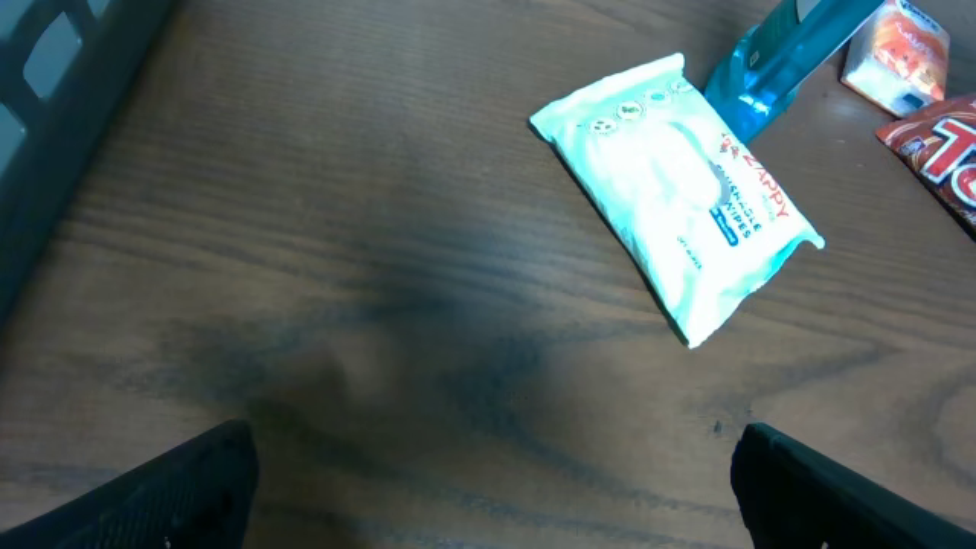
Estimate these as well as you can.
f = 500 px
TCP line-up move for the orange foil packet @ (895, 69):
0.245 m to the right and 0.054 m up
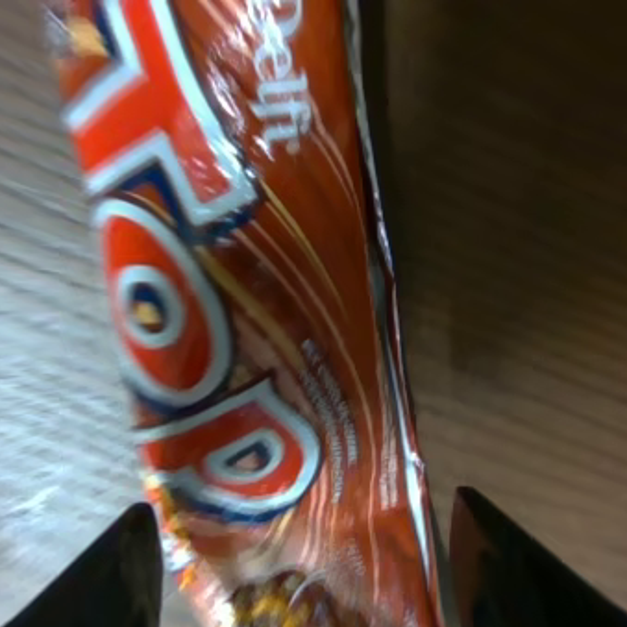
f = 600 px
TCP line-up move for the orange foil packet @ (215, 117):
0.010 m to the left and 0.063 m up
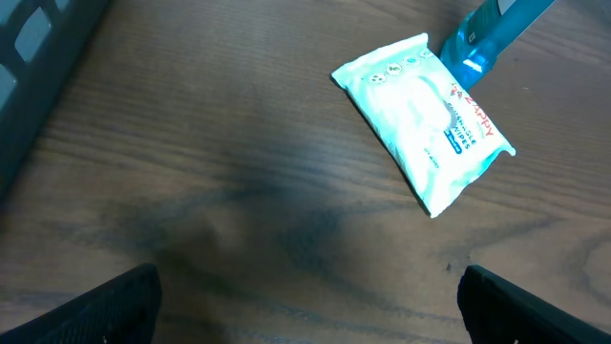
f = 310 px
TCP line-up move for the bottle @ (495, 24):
0.133 m to the right and 0.071 m up
